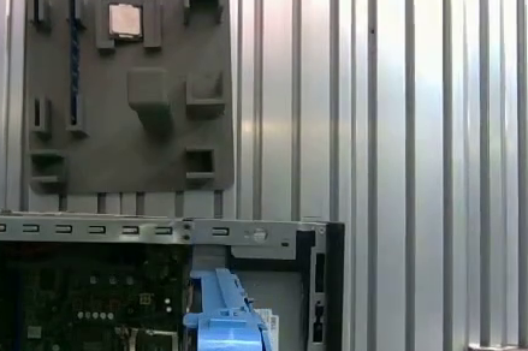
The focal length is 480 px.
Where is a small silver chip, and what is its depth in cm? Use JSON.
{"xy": [125, 17], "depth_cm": 47.9}
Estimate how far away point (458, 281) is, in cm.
49.4
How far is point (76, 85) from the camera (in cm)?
47.4
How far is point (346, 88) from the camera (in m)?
0.499
